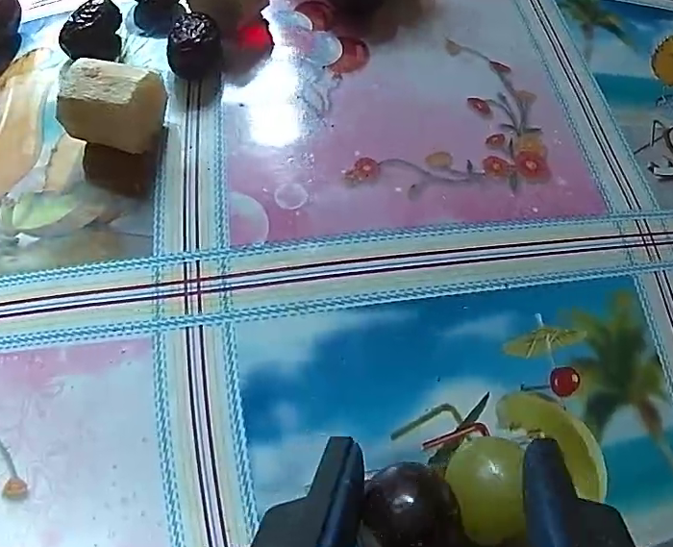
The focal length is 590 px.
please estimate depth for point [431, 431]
14.7 centimetres

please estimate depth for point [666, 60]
23.1 centimetres

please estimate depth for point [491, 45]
22.0 centimetres

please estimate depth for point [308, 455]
14.3 centimetres

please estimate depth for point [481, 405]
15.1 centimetres

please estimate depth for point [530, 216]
18.1 centimetres

